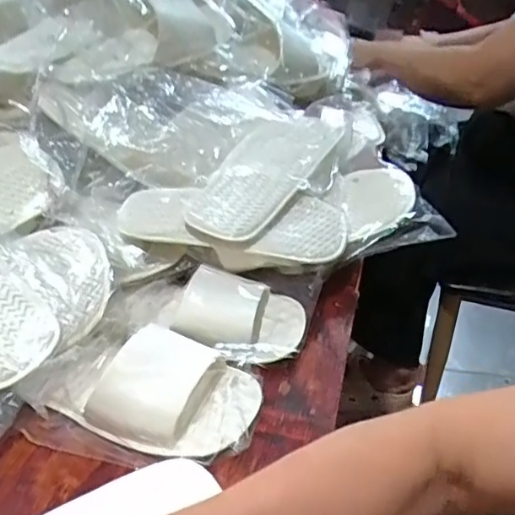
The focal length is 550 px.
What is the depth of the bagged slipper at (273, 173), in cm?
57.6
